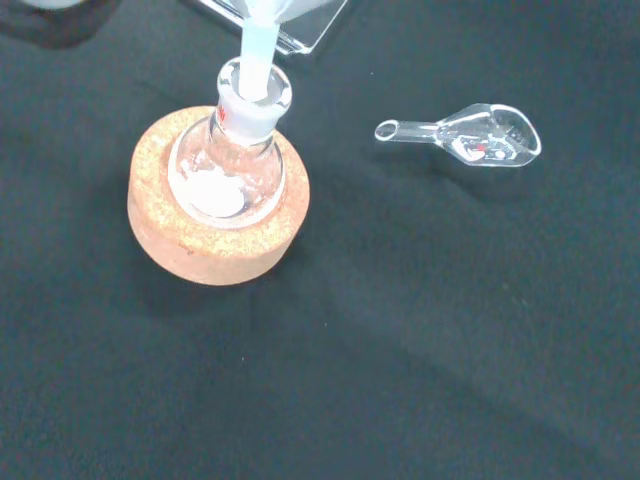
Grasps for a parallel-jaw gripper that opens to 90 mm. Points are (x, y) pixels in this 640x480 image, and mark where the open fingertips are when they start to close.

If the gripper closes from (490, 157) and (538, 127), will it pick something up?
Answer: No

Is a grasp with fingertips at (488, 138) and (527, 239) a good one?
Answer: No

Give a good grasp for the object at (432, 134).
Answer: [[450, 106], [465, 169]]

